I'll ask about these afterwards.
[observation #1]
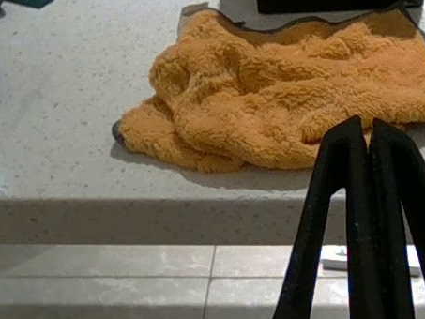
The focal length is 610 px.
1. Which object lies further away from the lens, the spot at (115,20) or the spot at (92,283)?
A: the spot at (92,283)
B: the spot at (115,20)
A
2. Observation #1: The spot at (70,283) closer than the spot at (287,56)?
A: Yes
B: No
B
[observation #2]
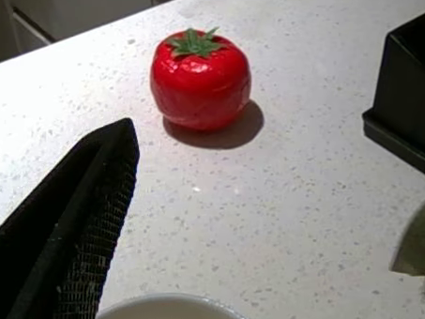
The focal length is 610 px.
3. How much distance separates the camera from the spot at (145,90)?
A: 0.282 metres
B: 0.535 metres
B
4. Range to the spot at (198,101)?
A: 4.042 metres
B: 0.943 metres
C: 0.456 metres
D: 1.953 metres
C
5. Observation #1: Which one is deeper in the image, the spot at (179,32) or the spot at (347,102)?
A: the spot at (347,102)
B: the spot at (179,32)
B
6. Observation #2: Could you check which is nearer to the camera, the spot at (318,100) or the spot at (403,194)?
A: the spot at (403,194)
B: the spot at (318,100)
A
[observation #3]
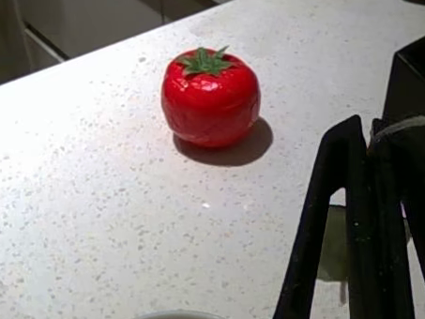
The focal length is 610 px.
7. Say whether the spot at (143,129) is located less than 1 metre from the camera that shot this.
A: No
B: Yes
B
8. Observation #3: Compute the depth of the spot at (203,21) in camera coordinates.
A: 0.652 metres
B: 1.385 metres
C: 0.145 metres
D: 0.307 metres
A
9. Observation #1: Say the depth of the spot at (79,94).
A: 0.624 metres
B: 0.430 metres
B
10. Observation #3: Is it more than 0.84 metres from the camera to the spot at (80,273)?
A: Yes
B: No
B
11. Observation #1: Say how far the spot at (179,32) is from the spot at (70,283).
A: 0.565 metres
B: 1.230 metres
B
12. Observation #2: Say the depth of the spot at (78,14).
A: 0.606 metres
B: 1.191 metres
B
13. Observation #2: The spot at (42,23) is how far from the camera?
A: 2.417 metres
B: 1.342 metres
B
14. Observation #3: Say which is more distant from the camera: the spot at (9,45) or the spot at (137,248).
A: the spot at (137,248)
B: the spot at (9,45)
B
